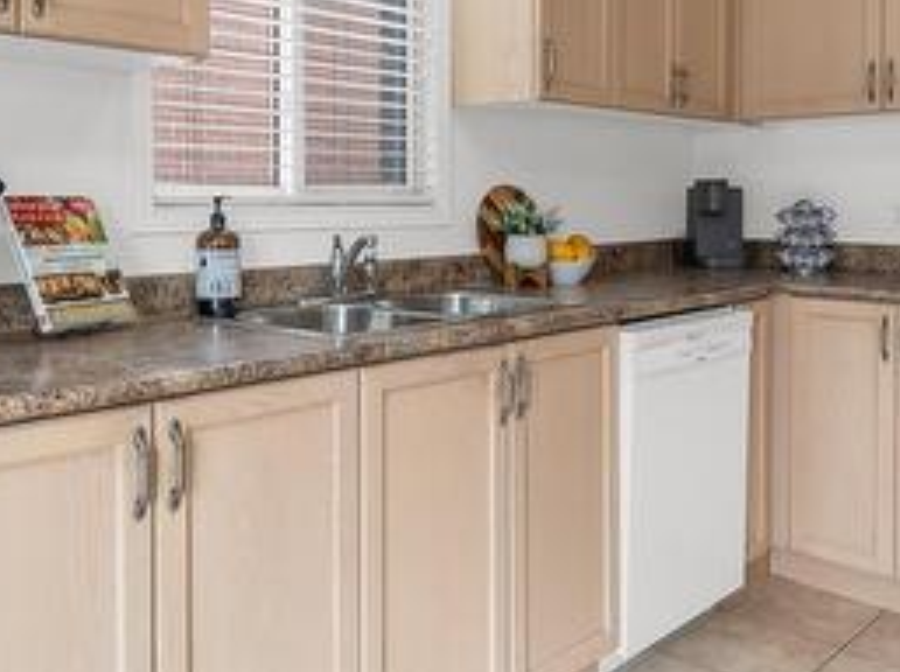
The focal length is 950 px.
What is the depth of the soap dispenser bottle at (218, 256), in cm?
206.4
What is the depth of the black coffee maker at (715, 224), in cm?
348.6
